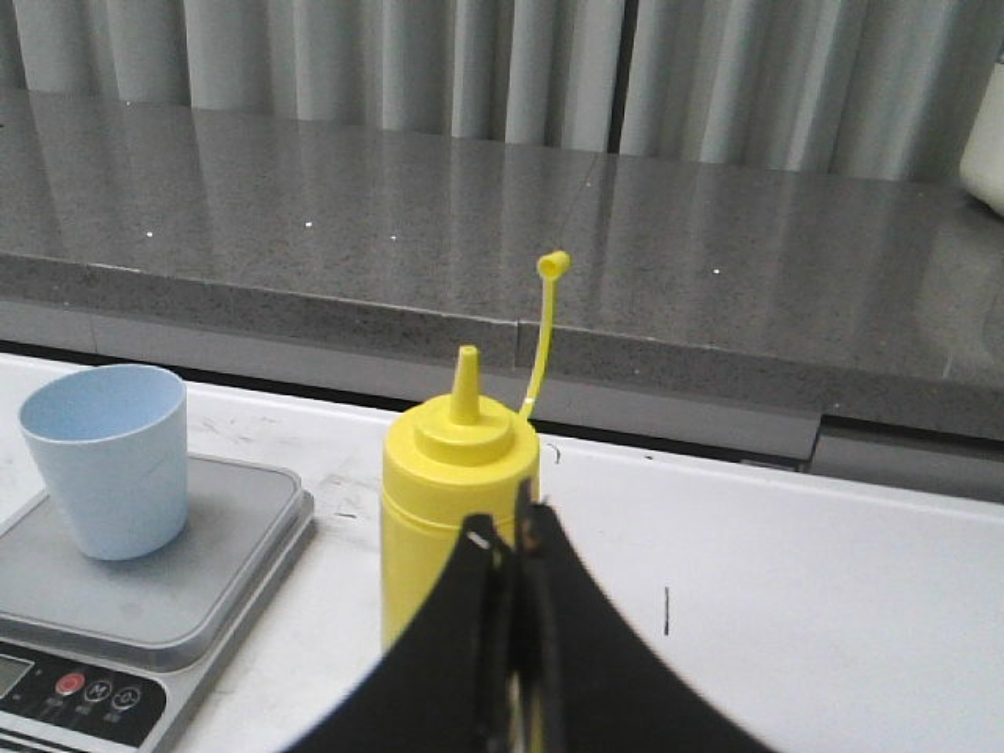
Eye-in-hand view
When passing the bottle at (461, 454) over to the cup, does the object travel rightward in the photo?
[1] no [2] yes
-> [1] no
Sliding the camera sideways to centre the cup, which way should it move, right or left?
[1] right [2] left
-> [2] left
